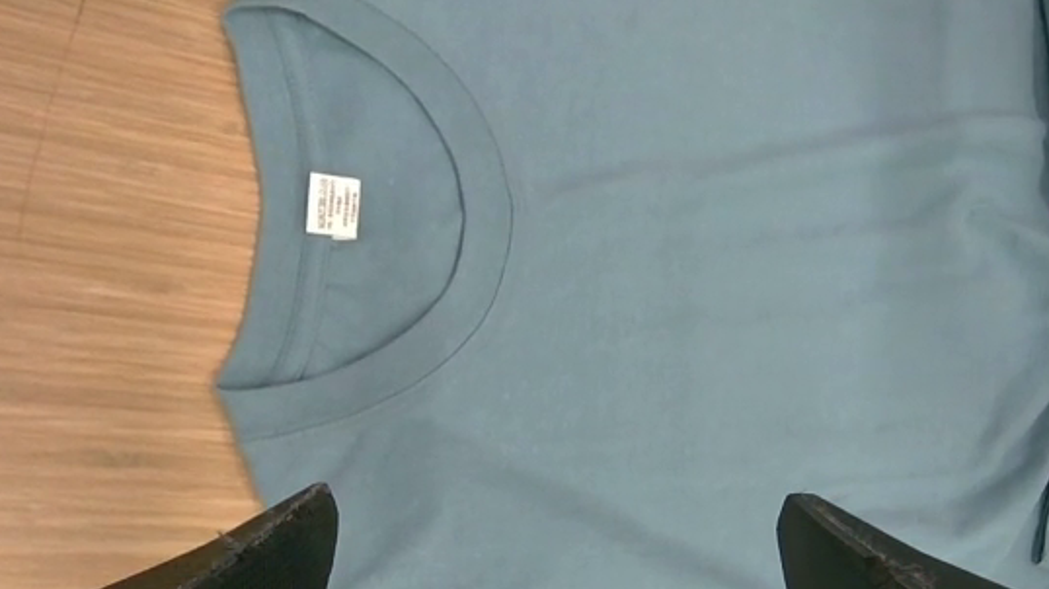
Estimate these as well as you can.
(1) Is the white label too wide to go between the gripper's fingers at their full opening of 4.4 cm? True or false?
Solution: False.
(2) As the image shows it, is the white label left or right of the dusty blue-grey t-shirt located at x=741, y=221?
Solution: Left.
